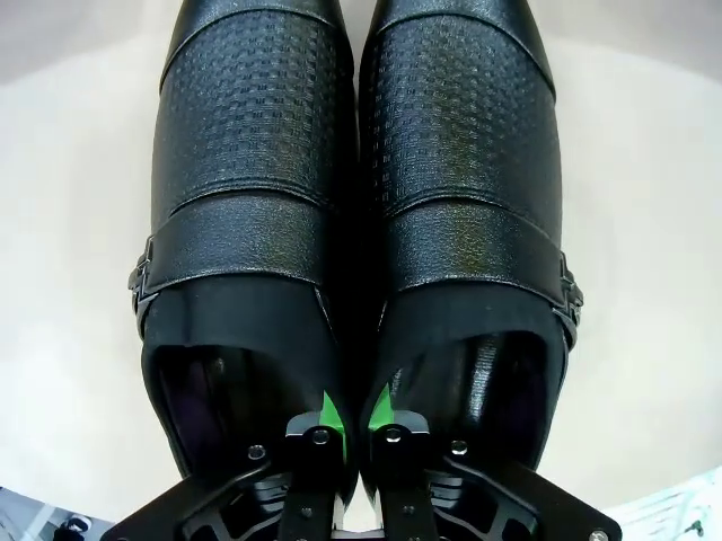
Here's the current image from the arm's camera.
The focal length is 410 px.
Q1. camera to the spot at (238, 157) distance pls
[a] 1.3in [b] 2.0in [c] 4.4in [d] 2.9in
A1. c

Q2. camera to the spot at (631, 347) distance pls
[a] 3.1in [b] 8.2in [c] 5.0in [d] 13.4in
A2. b

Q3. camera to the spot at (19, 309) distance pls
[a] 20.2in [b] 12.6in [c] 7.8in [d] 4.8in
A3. c

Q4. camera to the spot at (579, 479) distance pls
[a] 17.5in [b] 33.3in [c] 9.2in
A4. c

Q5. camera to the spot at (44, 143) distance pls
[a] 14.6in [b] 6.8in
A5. b

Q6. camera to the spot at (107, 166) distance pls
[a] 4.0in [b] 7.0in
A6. b

